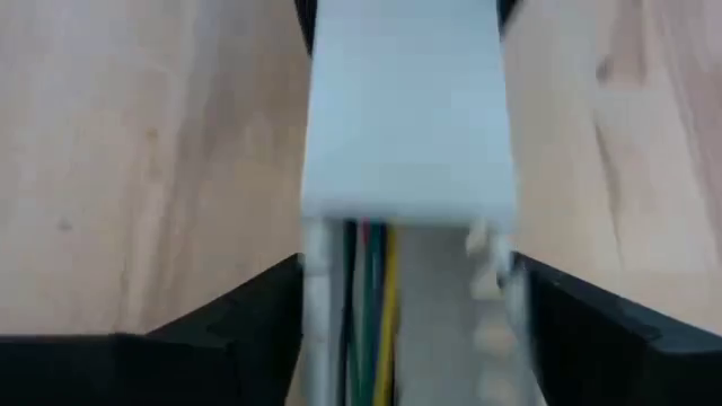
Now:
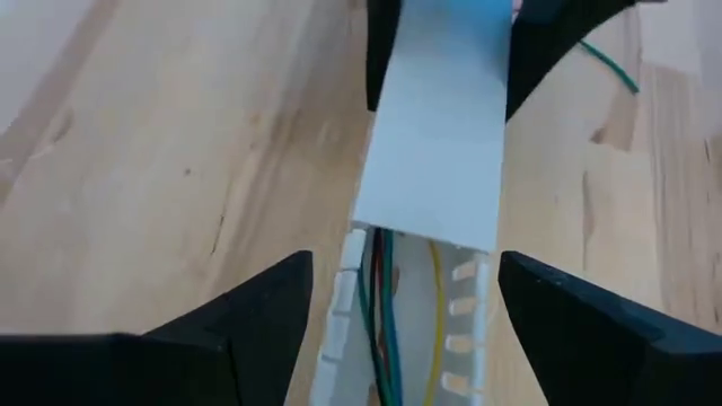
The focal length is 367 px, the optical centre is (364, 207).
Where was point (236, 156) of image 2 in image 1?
[133, 187]
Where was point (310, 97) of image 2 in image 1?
[226, 88]
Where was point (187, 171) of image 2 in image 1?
[65, 226]
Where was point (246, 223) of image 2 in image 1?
[161, 279]
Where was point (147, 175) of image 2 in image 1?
[4, 240]
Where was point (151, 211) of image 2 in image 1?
[18, 291]
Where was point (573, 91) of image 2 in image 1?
[563, 21]
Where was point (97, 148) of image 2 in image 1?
out of view
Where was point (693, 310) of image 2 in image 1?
out of view
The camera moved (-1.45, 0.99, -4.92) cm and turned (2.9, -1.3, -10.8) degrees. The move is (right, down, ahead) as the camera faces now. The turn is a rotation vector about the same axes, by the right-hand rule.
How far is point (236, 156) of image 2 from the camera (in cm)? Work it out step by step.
Match in image 1: (133, 187)
Lens distortion: small
With the camera's turn undone = (133, 187) rotated by (-2.9, 1.3, 10.8) degrees = (151, 164)
Parallax in x = 151 - 236 = -85 px
Pixels from centre = 151 - 364 = -213 px
Depth = (focal length * move right - pixels from centre * move ahead) / parallax = (367 * (-1.45) - (-213) * (-4.92)) / (-85) = (-532.15 - 1047.96) / (-85) = -1580.11 / (-85) = 18.6 cm
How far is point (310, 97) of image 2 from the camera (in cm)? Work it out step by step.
Match in image 1: (226, 88)
Lens distortion: small
With the camera's turn undone = (226, 88) rotated by (-2.9, 1.3, 10.8) degrees = (260, 87)
Parallax in x = 260 - 310 = -50 px
Pixels from centre = 260 - 364 = -104 px
Depth = (focal length * move right - pixels from centre * move ahead) / parallax = (367 * (-1.45) - (-104) * (-4.92)) / (-50) = (-532.15 - 511.68) / (-50) = -1043.83 / (-50) = 20.9 cm
